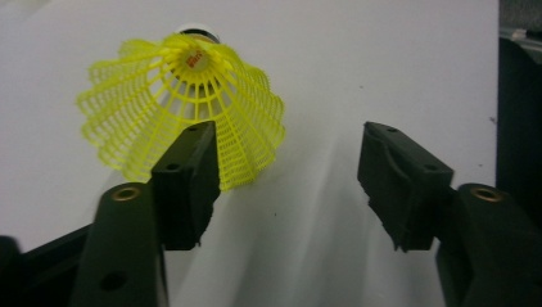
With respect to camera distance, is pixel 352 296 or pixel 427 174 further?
pixel 352 296

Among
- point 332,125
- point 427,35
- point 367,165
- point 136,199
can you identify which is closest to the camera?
point 136,199

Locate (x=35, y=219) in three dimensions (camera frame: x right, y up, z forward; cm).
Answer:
(-9.8, -2.7, 11.5)

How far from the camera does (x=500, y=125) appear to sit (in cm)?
12.3

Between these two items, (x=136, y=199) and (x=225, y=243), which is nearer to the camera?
(x=136, y=199)

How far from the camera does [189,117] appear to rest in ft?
0.392

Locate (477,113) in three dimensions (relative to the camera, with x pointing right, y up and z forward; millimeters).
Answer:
(94, 18, 127)

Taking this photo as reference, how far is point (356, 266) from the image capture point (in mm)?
98

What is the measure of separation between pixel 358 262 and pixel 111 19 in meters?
0.201

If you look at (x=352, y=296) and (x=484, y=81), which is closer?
(x=352, y=296)

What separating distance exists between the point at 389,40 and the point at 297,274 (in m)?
0.132

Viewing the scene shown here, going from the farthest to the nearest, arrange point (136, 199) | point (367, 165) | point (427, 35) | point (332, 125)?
point (427, 35) > point (332, 125) > point (367, 165) > point (136, 199)

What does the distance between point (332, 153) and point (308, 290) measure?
0.055 meters

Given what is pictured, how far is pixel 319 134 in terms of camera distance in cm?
12.6

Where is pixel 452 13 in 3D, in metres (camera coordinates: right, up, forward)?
(0.107, 0.082, 0.162)

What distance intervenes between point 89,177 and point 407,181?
4.99 inches

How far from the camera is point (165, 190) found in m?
0.065

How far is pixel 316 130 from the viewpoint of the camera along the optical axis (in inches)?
5.02

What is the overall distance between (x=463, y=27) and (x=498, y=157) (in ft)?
0.275

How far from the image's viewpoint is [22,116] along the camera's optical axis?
0.143 meters

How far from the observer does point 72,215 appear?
0.376 feet

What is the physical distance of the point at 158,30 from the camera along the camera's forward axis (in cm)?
17.1
